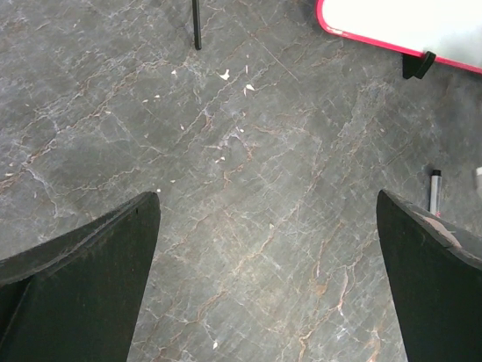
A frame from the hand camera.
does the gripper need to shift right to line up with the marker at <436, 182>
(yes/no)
yes
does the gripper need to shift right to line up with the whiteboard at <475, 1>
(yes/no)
yes
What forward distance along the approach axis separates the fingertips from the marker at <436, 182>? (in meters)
0.169 meters
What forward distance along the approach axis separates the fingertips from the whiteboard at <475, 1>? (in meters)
0.315 meters
